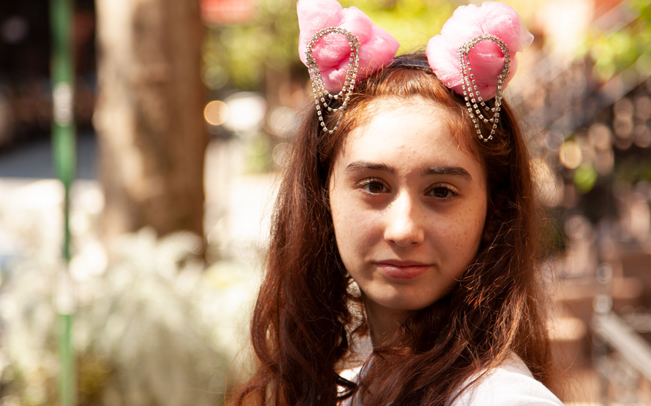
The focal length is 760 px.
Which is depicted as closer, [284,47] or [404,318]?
[404,318]

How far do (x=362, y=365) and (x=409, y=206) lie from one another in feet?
1.20

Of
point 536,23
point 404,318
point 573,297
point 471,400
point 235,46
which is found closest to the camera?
point 471,400

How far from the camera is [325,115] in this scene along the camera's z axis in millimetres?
1518

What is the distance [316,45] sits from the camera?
1.48 metres

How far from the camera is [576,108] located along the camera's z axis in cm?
695

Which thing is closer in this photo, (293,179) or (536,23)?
(293,179)

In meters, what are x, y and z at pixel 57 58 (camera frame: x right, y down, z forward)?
(-1.15, -0.62, 3.27)

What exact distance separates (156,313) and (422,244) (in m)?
2.58

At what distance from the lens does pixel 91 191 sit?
1402 centimetres

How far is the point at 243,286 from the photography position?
14.6ft

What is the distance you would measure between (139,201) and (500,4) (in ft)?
11.5

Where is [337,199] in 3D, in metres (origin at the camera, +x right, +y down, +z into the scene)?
(0.02, -0.01, 1.42)

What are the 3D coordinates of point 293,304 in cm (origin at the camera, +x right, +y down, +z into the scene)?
(-7, 21, 156)

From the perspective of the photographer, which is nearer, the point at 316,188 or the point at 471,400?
the point at 471,400

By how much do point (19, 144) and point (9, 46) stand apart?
1145 cm

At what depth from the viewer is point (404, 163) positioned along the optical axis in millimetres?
1312

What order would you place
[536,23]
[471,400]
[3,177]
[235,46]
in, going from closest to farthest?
[471,400] < [536,23] < [3,177] < [235,46]

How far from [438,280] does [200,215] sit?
11.8 ft

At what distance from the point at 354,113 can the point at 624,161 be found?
227 inches

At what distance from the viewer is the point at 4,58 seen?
31931 millimetres

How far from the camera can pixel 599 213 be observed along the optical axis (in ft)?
21.1

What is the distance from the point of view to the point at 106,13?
4.61 metres
